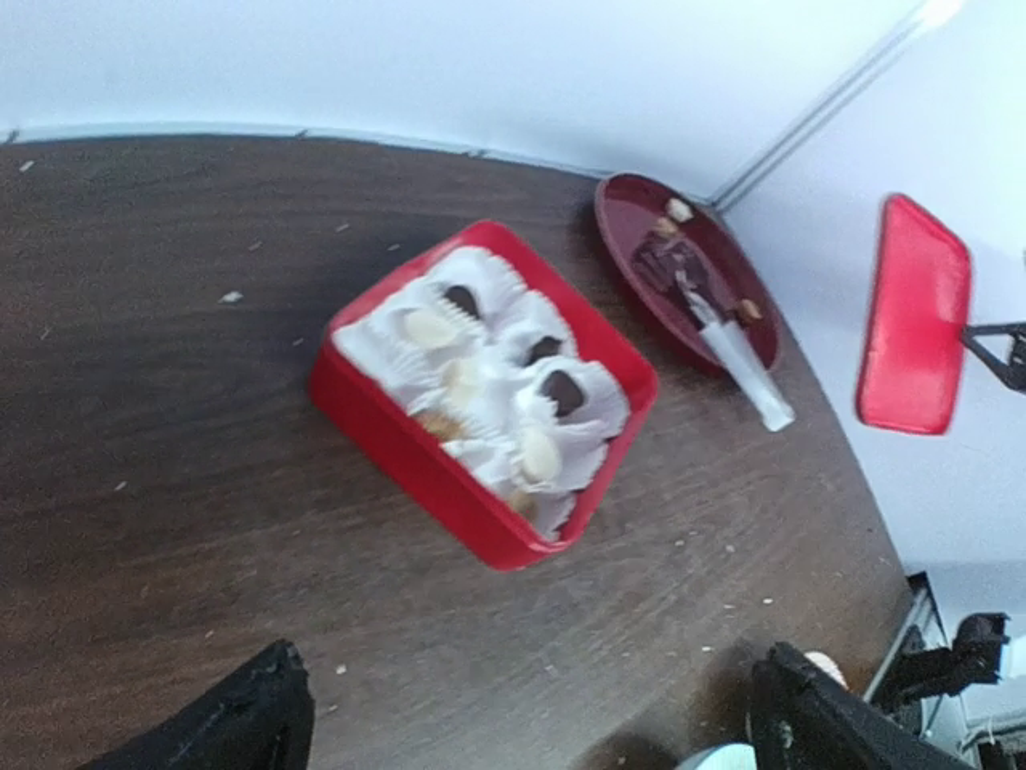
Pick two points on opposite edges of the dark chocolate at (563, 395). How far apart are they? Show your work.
True size ≈ 3.1 cm
Endpoints: (550, 375), (573, 410)
Size in pixels = √((573 − 550)² + (410 − 375)²) = 42 px
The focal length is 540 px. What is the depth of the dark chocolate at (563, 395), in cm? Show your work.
Depth = focal length × true size ÷ size in pixels = 540 × 3.1 ÷ 42 = 39.9 cm
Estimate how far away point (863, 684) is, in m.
0.47
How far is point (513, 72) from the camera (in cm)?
48.2
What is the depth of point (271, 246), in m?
0.34
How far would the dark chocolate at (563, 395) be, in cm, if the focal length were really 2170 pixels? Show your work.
Depth = focal length × true size ÷ size in pixels = 2170 × 3.1 ÷ 42 = 160.2 cm
